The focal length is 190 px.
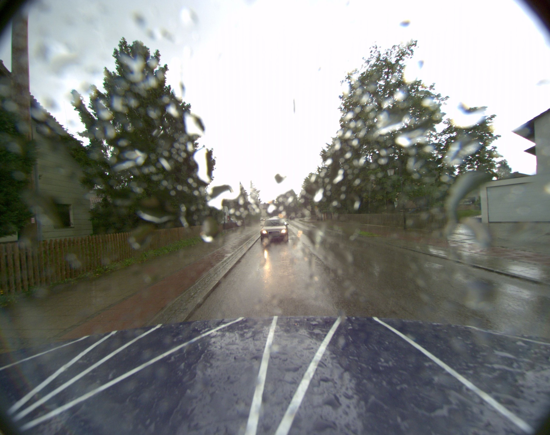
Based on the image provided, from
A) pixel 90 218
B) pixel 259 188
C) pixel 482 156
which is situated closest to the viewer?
pixel 90 218

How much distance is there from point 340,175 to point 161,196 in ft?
64.1

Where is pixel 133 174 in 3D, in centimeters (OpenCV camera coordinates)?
(-774, -246, 1049)

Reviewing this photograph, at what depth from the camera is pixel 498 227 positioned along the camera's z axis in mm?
11855

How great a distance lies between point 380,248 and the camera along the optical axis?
8.58 m

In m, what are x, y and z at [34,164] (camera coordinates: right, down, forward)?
(-5.07, -1.15, 4.05)

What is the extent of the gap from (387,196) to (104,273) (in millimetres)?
19134

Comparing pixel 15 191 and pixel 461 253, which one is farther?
pixel 461 253

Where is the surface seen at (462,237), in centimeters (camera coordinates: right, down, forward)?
(893, 84, 925)

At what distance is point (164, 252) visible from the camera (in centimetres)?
841

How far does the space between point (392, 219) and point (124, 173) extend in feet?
56.6

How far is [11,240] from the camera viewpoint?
12.6ft

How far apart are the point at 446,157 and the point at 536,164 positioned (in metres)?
5.55

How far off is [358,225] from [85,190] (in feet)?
68.2

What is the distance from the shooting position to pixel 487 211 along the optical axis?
40.0 feet

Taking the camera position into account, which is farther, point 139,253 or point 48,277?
point 139,253

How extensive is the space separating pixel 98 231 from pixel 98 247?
8.79 m

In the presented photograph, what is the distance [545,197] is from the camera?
405 inches

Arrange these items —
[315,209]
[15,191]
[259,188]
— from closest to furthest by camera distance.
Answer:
1. [15,191]
2. [315,209]
3. [259,188]

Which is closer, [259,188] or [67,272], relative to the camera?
[67,272]

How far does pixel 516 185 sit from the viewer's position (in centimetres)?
1108

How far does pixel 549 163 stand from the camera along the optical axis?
1357 cm

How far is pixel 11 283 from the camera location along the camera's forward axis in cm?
362
